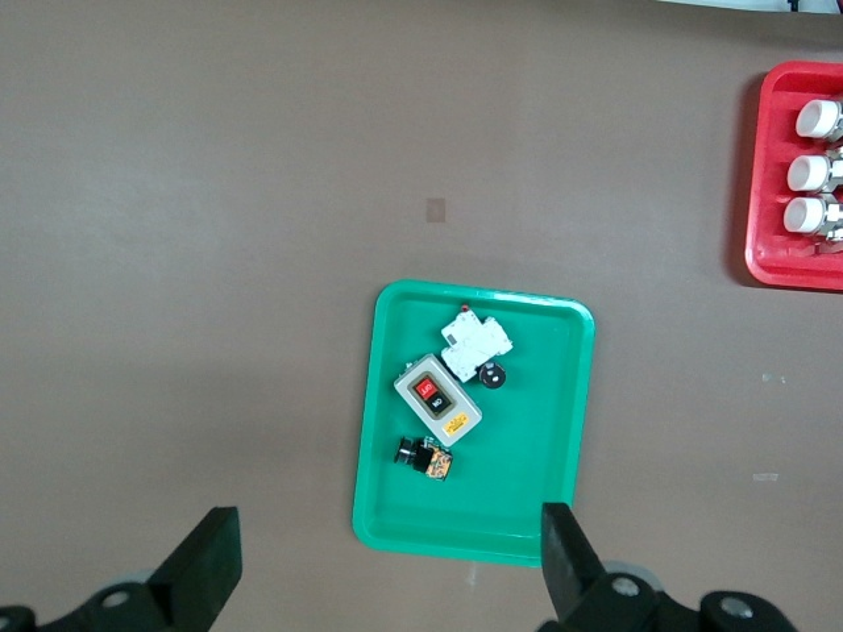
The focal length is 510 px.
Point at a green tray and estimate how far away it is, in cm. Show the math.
Position in the image: (516, 460)
Edges: (457, 557), (488, 290)
Size in pixels = √((488 - 457)² + (557 - 290)²) = 269 px
True size ≈ 32.8 cm
Depth = focal length × true size / size in pixels = 510 × 32.8 / 269 = 62.2 cm
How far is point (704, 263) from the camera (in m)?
0.63
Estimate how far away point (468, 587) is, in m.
0.65
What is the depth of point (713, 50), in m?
0.62
